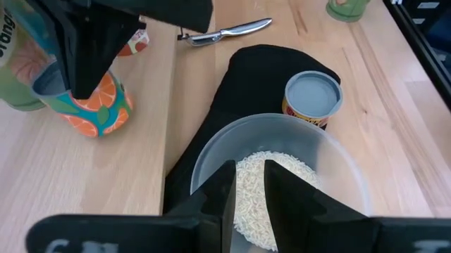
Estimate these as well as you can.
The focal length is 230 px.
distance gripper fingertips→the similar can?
190 millimeters

